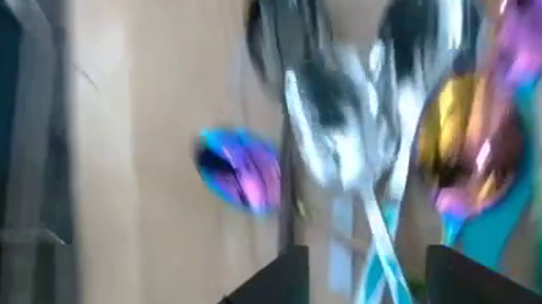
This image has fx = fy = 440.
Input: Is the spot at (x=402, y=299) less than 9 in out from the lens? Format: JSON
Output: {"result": true}
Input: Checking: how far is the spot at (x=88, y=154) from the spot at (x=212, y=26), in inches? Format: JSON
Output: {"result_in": 3.7}
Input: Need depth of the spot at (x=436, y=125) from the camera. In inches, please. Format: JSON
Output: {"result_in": 5.7}
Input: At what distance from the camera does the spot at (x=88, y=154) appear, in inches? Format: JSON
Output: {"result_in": 9.4}
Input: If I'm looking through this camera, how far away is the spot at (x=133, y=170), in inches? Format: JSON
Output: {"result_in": 8.7}
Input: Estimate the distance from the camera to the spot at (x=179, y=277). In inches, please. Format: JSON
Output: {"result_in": 7.8}
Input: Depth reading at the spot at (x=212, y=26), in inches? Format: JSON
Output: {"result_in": 8.3}
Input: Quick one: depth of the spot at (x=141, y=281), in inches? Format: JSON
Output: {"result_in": 8.2}
